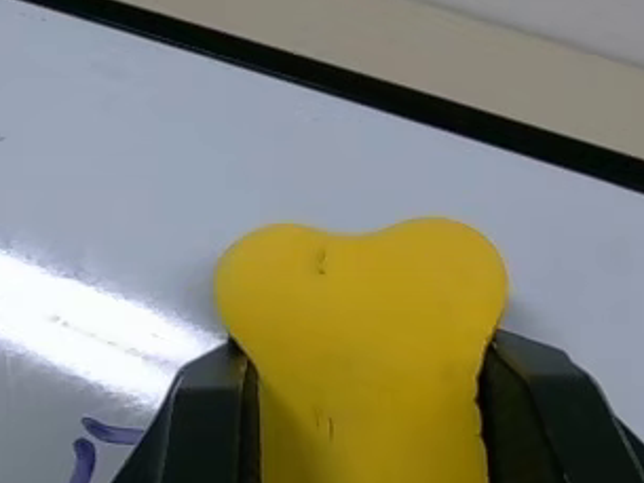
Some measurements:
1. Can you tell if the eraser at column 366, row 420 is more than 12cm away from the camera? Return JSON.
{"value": false}
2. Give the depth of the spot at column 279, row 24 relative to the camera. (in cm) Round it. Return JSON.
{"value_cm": 14}
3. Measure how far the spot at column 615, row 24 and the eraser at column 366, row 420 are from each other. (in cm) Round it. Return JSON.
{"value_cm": 9}
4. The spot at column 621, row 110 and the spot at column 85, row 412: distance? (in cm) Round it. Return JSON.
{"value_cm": 9}
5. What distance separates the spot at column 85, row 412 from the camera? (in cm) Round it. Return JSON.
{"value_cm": 11}
